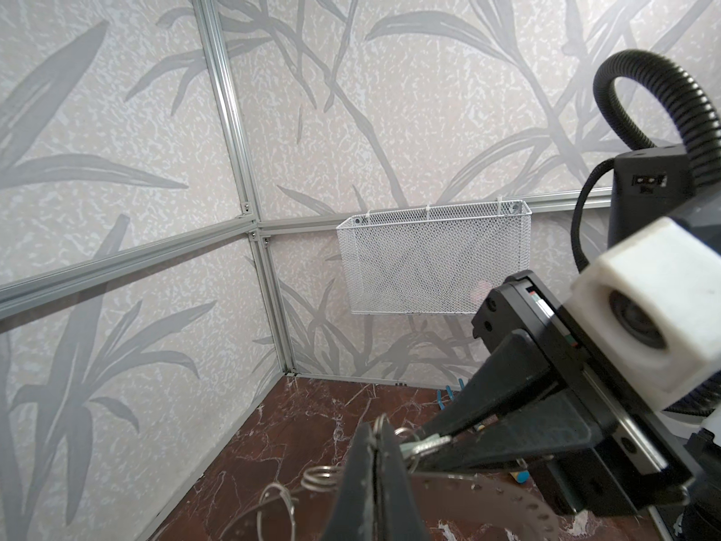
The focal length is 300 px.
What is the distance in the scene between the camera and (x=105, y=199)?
0.487 metres

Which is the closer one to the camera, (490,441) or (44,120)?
(490,441)

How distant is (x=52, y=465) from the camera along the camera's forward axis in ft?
1.381

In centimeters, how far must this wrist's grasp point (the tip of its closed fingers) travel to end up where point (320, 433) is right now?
58.8

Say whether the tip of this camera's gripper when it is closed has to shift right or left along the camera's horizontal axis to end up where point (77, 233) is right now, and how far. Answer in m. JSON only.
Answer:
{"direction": "left", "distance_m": 0.406}

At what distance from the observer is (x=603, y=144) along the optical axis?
0.510m

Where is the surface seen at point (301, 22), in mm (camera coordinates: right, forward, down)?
(-117, 610, -463)

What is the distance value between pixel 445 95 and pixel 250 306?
2.039ft

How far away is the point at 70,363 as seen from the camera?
1.450 ft

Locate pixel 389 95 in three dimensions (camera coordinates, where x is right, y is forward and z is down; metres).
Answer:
(0.059, 0.599, -0.324)

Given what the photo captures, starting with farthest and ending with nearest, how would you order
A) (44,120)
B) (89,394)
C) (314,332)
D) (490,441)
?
1. (314,332)
2. (89,394)
3. (44,120)
4. (490,441)

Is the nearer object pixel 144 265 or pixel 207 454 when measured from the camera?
pixel 144 265

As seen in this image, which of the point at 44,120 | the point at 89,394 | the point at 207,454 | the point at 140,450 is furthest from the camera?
the point at 207,454

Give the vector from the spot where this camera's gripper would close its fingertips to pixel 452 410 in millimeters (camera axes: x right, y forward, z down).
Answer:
(35, 34, 5)

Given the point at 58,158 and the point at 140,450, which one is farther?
the point at 140,450

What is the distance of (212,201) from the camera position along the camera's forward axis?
0.672 metres

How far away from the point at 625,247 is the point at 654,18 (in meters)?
0.644

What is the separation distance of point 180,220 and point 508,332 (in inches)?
24.71

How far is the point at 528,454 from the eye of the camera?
0.115 metres

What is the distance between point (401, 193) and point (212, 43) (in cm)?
49.3

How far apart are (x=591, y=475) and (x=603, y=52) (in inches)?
24.39

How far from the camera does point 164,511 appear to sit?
521 mm

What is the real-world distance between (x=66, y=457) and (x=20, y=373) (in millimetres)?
126

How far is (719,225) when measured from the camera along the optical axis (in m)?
0.066

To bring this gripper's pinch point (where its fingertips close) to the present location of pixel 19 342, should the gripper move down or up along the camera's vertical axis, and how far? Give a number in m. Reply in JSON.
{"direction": "down", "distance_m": 0.032}

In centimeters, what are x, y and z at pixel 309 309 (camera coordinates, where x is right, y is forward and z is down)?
(-13.4, 81.6, 9.7)

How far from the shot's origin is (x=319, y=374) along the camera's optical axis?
0.838 m
